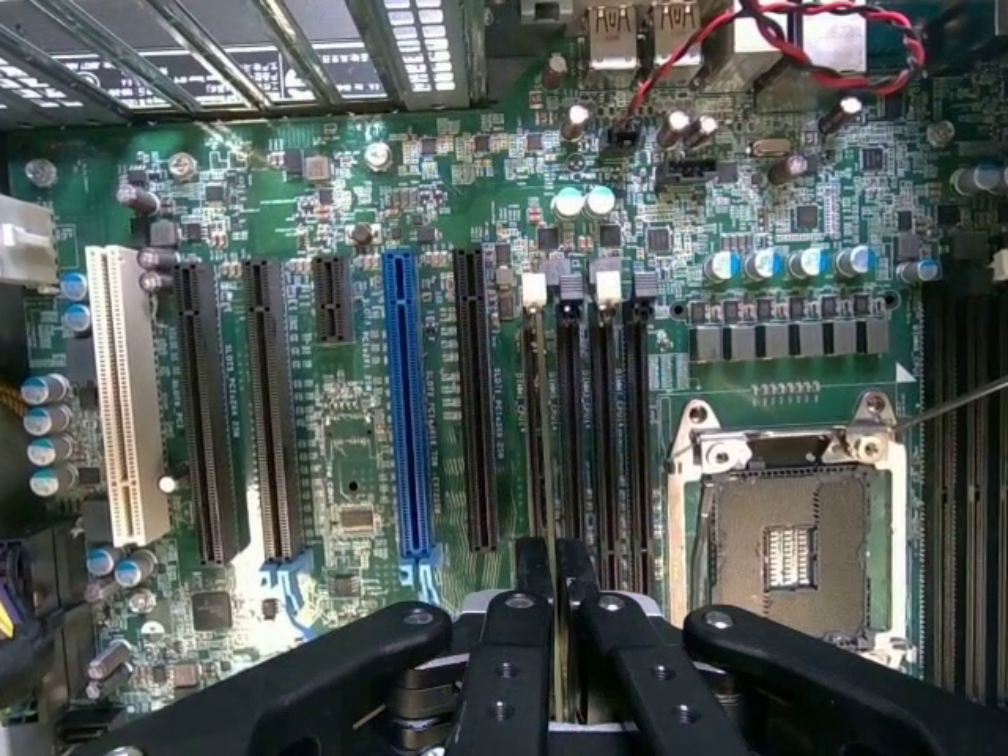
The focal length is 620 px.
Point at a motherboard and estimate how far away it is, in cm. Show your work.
Pixel: (355, 353)
Opposite edges: (35, 395), (922, 350)
Apparent size = √((922 − 35)² + (395 − 350)²) = 888 px
Real size ≈ 27.0 cm
Depth = focal length × real size / apparent size = 620 × 27.0 / 888 = 18.9 cm
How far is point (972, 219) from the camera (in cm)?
19.1
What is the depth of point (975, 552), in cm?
19.5
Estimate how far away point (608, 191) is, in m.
0.180
